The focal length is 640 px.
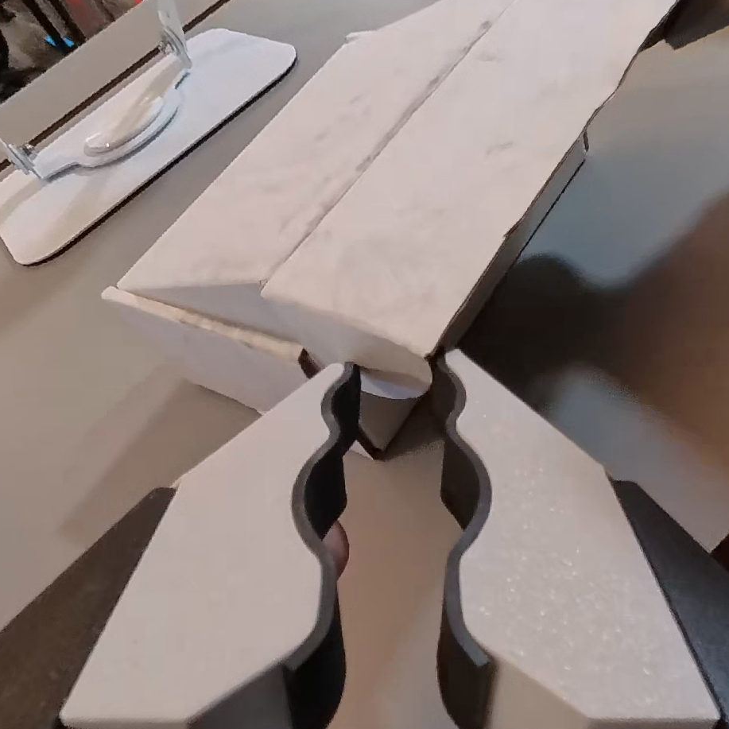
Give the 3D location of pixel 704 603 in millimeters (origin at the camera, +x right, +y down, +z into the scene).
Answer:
(41, 29, 72)

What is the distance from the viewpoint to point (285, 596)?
0.247 ft

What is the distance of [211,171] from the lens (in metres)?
0.393

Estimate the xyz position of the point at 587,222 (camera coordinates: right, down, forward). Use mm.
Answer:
(83, -50, 235)

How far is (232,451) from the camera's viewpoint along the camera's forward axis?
0.102 metres

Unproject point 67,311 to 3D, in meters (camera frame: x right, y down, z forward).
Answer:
(-0.156, -0.026, 0.355)

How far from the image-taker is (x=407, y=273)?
0.140 meters

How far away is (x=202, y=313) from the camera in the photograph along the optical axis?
0.649ft

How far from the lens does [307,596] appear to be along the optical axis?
75 millimetres

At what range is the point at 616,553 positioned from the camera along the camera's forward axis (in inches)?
3.14

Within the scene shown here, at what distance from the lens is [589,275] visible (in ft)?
0.720

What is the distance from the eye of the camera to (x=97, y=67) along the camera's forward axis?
624 millimetres
